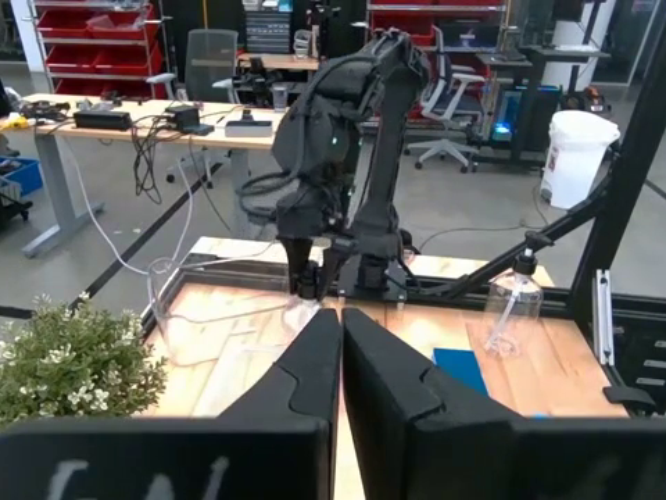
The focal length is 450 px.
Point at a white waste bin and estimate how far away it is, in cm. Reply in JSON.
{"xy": [584, 132], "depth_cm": 295.0}
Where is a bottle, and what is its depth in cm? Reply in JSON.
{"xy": [514, 303], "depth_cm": 68.5}
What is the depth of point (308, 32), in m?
4.12
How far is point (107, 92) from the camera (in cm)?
457.3
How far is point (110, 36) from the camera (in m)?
4.35
